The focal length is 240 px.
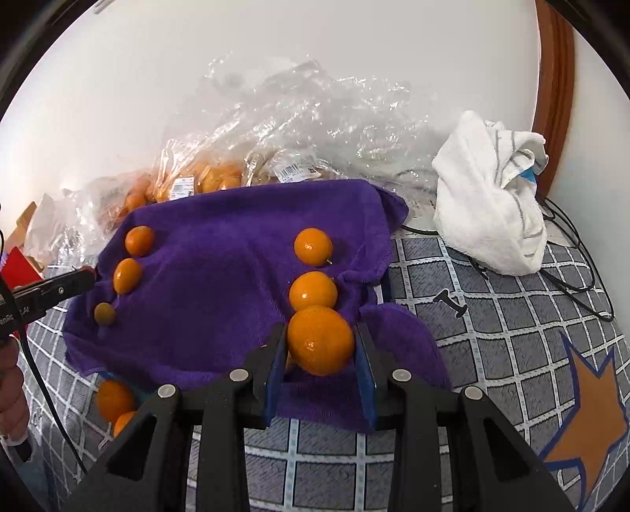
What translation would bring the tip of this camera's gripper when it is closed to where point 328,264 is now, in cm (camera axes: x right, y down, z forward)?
(0.6, -3.9, 7.8)

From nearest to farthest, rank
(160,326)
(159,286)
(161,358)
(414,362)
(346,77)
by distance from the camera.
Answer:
(414,362), (161,358), (160,326), (159,286), (346,77)

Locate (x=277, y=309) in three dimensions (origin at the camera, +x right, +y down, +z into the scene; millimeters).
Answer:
(-33, 32, 182)

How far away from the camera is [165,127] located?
11.41 inches

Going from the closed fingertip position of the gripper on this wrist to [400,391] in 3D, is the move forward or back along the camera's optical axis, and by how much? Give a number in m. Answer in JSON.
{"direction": "back", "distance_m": 0.059}

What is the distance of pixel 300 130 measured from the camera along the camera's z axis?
0.290 metres

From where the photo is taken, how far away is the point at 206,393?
0.071 m

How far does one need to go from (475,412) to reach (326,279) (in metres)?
0.129

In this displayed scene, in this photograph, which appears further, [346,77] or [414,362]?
[346,77]

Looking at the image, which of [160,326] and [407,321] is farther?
[160,326]

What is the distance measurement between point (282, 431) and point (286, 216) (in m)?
0.205

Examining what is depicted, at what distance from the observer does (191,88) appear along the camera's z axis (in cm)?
27.8

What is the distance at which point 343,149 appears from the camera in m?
0.295

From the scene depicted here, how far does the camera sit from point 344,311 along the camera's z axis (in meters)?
0.173

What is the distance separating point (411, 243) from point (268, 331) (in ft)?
0.504

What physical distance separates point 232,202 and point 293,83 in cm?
20.3

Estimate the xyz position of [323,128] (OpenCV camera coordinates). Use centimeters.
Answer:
(0.4, -18.7, 28.8)

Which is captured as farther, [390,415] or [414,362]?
[414,362]

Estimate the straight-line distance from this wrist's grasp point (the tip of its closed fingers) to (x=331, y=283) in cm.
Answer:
4.8

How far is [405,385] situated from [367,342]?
0.099 feet

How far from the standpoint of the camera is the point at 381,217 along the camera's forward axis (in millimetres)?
203

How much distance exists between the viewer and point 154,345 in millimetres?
169

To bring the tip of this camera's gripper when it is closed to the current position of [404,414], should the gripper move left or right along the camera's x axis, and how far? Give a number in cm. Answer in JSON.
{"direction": "right", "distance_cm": 2.4}

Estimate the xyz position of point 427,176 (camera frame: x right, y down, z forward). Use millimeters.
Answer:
(145, -123, 288)

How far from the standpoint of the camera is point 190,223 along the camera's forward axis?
268 millimetres

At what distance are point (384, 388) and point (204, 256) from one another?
22.2cm

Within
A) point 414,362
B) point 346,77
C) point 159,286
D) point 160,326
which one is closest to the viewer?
point 414,362
